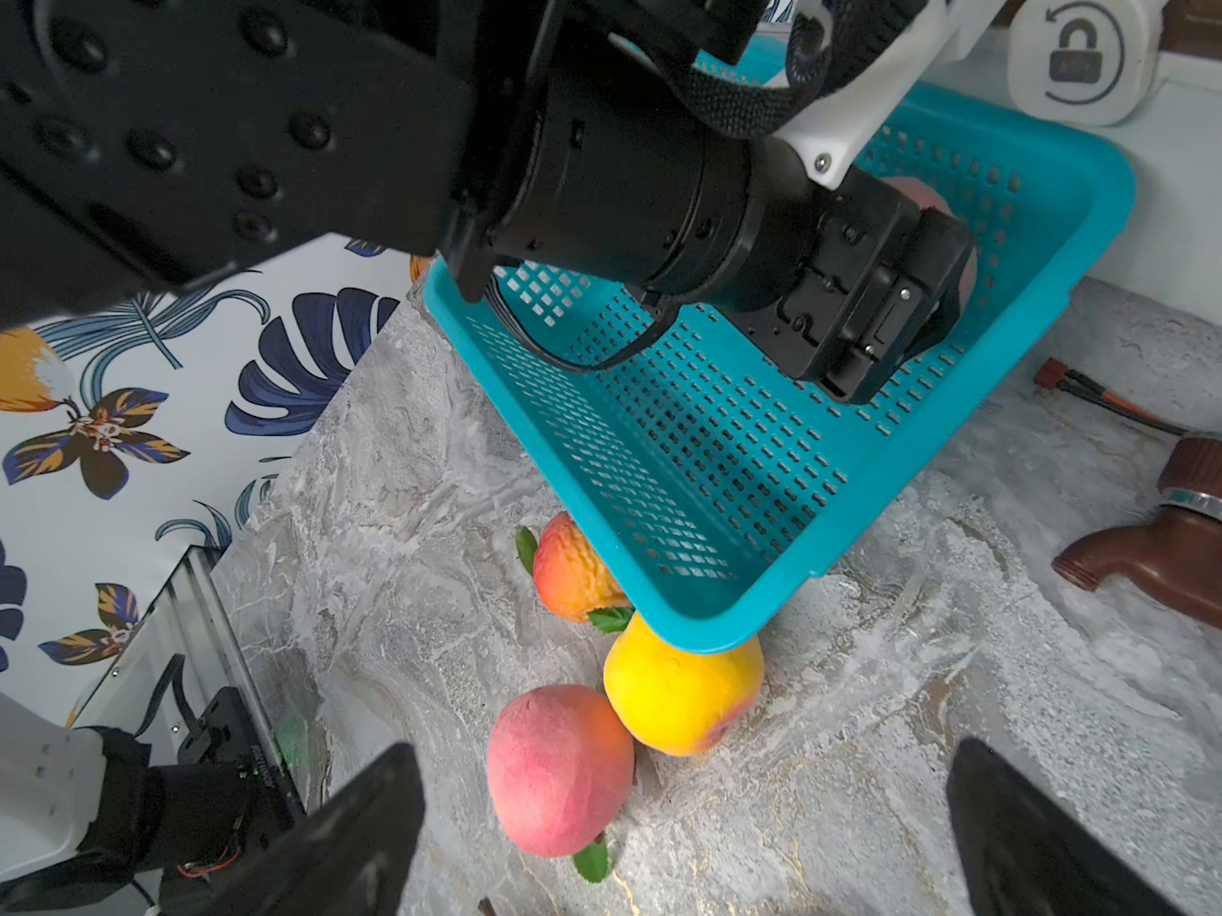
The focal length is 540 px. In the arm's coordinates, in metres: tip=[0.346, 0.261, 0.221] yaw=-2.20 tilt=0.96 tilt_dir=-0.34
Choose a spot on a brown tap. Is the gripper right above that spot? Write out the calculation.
Brown tap: at (1217, 563)
Going straight down, the gripper lands at: (848, 751)
Gap right in the image ≈ 0.160 m
Gap up in the image ≈ 0.068 m
Image right, in the arm's axes = (cos(yaw), sin(yaw)) = (cos(-2.20), sin(-2.20)) = (-0.589, -0.808)
Image up, in the arm's axes = (-sin(yaw), cos(yaw)) = (0.808, -0.589)
Move = gap right · image right + gap up · image up = 0.160 · (-0.589, -0.808) + 0.068 · (0.808, -0.589) = (-0.039, -0.169) m
New position = tip + move = (0.346, 0.261) + (-0.039, -0.169) = (0.307, 0.092) m
Length of the move = √((-0.039)² + (-0.169)²) = 0.173 m
Lined up (within 0.02 m)? 0.173 ≥ 0.02, so no
